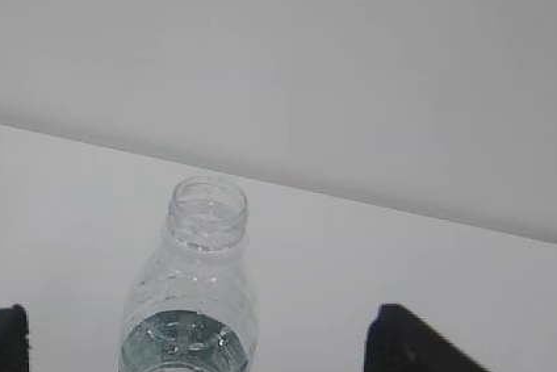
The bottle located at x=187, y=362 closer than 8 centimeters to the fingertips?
no
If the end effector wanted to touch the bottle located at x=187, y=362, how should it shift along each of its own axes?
left by 0.1 centimeters, down by 9.6 centimeters, forward by 10.9 centimeters
